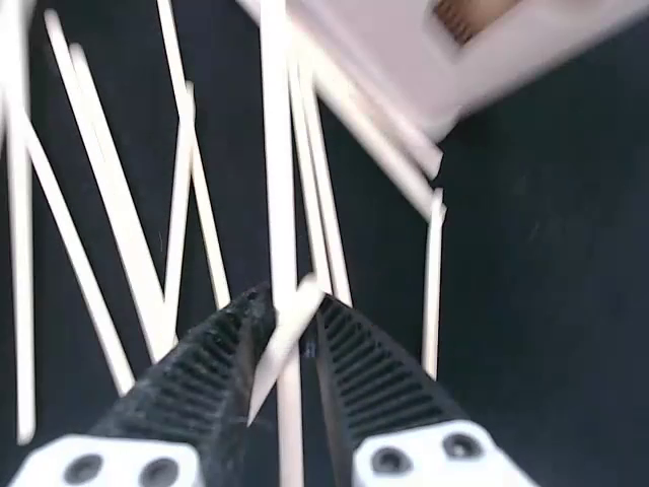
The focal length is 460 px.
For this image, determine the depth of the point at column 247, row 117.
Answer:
approx. 8.5 inches
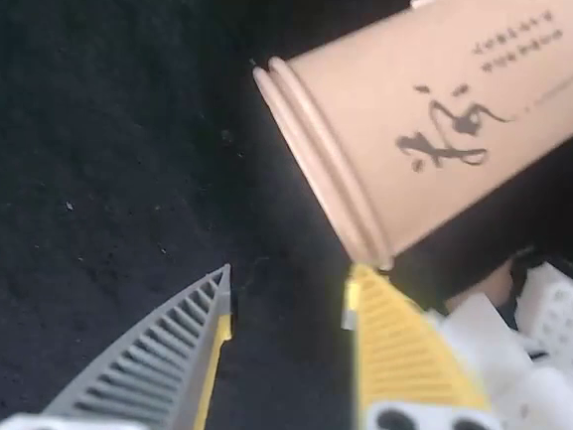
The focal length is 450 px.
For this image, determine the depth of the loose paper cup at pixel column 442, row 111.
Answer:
approx. 5.2 inches
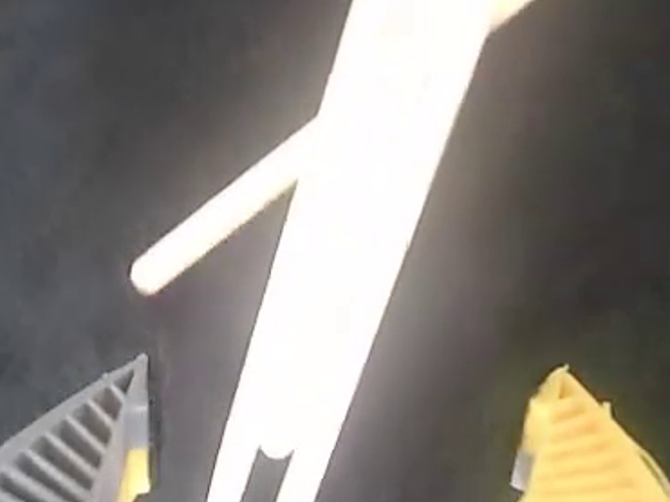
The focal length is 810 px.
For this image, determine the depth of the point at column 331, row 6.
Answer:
approx. 5.6 inches
